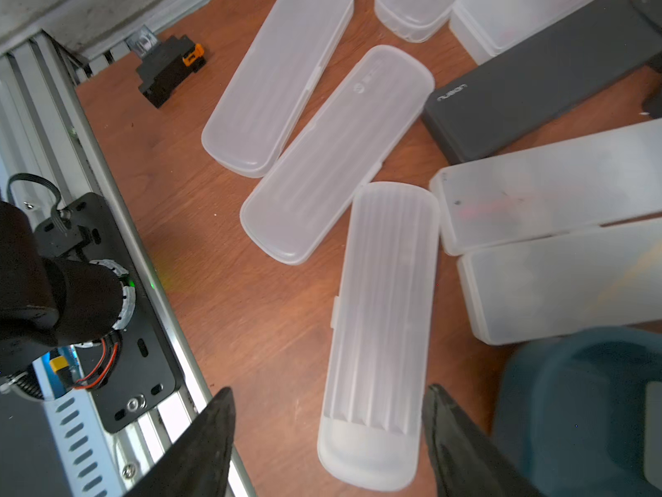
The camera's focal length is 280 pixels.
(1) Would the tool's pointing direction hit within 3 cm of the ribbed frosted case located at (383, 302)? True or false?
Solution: False.
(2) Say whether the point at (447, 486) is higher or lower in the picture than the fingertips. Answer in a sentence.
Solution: In the picture, the point at (447, 486) appears lower than the fingertips.
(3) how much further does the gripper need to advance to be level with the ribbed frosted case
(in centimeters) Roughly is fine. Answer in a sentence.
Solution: For the fingertips to be even with the ribbed frosted case, the arm must advance 13 cm.
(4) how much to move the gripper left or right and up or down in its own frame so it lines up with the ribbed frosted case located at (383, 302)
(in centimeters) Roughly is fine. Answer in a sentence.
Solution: Aligning the claw with the ribbed frosted case located at (383, 302) in the gripper's own frame takes 4 cm to the right and 6 cm down.
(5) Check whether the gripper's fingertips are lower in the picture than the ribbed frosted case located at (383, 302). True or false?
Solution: True.
